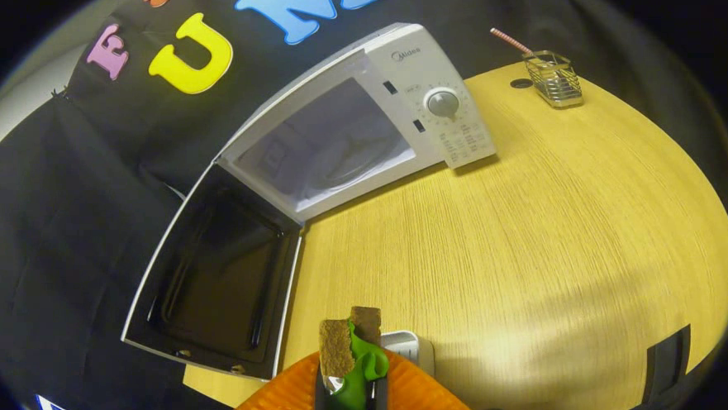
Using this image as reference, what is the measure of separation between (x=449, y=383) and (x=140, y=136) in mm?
1280

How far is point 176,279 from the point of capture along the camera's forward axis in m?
0.254

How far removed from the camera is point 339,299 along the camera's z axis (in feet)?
1.218

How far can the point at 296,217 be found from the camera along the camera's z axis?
0.503m

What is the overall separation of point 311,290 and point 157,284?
0.819ft

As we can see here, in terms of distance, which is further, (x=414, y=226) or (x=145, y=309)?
(x=414, y=226)

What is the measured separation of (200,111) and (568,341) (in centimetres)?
109.1

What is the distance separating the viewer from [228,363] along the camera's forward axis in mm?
251

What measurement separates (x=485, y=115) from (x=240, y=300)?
0.538 meters

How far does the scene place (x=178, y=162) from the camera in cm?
89.9

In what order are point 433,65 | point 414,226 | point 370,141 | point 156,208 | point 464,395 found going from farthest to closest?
point 156,208 → point 370,141 → point 414,226 → point 433,65 → point 464,395

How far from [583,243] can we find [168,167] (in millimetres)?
1279

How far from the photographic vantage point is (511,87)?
1.519 feet

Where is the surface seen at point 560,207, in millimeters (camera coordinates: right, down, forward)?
(235, -9, 263)

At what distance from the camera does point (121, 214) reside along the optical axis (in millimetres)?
747

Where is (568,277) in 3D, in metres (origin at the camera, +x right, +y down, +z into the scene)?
(0.213, 0.073, 0.209)

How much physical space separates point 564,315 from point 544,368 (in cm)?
6.2

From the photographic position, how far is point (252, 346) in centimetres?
29.8

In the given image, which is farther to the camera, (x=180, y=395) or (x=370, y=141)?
(x=180, y=395)

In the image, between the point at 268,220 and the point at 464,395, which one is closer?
the point at 464,395

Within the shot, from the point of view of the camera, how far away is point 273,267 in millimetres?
414

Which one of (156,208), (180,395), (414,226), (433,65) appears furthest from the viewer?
(156,208)

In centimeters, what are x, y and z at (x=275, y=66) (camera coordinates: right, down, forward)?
(-24.6, -48.1, 67.0)
